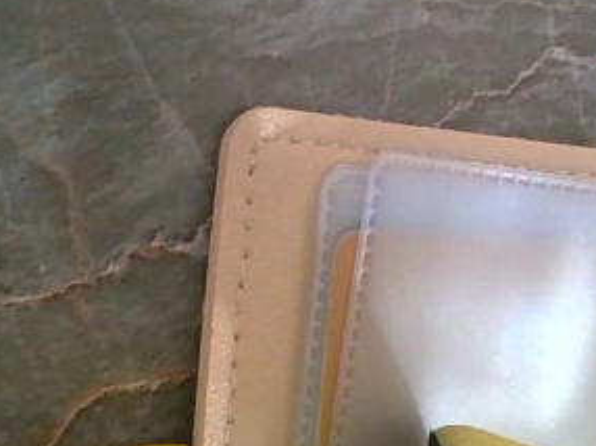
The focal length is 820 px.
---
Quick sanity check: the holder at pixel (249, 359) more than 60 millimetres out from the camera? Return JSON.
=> {"value": true}
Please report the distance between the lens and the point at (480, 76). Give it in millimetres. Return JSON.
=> {"value_mm": 97}
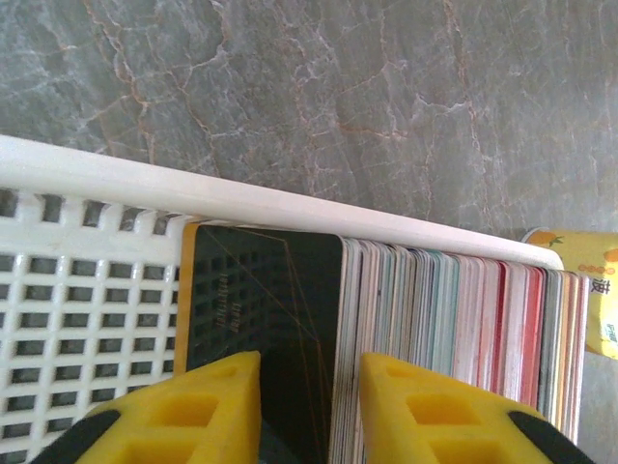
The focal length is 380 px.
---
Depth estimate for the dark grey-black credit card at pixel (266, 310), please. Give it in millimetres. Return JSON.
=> {"value_mm": 95}
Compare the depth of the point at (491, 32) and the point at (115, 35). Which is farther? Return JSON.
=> {"value": "point at (491, 32)"}
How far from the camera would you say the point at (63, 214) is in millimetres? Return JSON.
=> {"value_mm": 104}
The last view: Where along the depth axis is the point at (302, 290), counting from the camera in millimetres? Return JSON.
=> {"value_mm": 90}
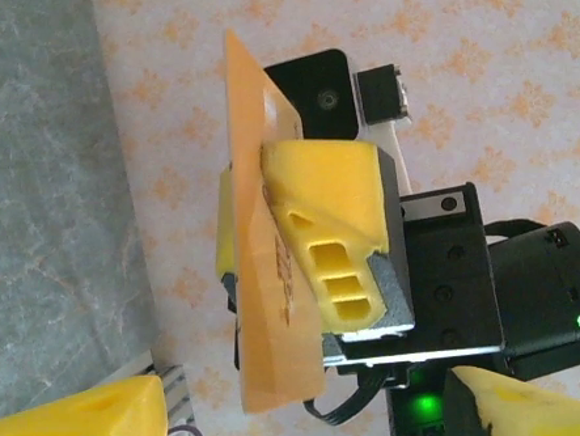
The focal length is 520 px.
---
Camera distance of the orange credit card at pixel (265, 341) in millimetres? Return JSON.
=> {"value_mm": 112}
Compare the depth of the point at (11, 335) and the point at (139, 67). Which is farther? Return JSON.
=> {"value": "point at (139, 67)"}
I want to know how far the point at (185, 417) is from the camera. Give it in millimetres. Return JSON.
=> {"value_mm": 703}
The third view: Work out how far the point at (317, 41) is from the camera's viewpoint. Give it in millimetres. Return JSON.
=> {"value_mm": 680}
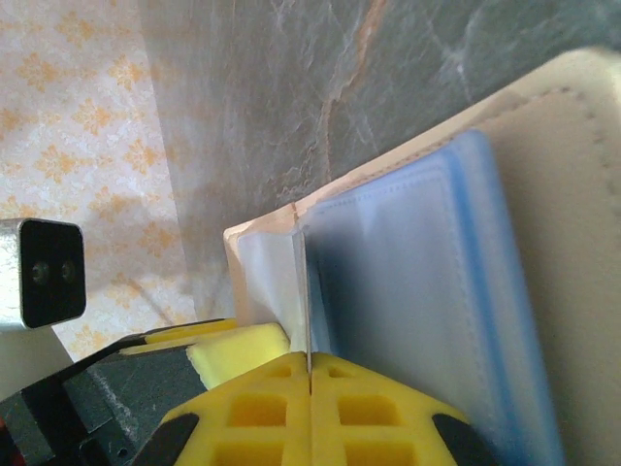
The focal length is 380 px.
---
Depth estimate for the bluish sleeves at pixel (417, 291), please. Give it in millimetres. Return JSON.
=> {"value_mm": 77}
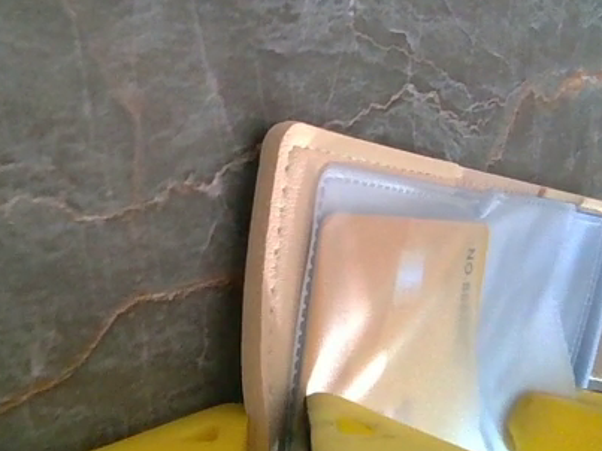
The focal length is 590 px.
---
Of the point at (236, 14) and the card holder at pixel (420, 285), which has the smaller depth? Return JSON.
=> {"value": "point at (236, 14)"}
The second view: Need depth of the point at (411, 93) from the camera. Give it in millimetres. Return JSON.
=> {"value_mm": 182}
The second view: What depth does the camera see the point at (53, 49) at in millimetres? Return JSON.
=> {"value_mm": 103}
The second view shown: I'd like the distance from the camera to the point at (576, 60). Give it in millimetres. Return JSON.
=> {"value_mm": 276}
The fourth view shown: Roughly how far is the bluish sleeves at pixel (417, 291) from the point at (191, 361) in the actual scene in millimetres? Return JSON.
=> {"value_mm": 88}
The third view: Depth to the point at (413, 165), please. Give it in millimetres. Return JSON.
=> {"value_mm": 659}
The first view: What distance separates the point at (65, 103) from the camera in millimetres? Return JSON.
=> {"value_mm": 84}
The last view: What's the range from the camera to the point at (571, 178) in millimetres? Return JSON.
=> {"value_mm": 190}
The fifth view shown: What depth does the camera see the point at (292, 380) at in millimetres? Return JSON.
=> {"value_mm": 96}
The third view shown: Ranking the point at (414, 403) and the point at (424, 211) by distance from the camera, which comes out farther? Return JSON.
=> {"value": "point at (414, 403)"}
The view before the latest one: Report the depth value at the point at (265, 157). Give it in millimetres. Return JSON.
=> {"value_mm": 157}
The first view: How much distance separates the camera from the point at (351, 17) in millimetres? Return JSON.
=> {"value_mm": 91}
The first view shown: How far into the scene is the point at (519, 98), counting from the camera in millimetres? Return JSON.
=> {"value_mm": 99}
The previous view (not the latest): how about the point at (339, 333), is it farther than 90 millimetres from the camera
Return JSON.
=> {"value": true}
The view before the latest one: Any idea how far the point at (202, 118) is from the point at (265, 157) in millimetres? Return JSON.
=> {"value_mm": 130}
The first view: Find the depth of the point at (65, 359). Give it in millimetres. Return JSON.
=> {"value_mm": 88}
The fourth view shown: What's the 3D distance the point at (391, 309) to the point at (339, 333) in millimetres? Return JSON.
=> {"value_mm": 30}
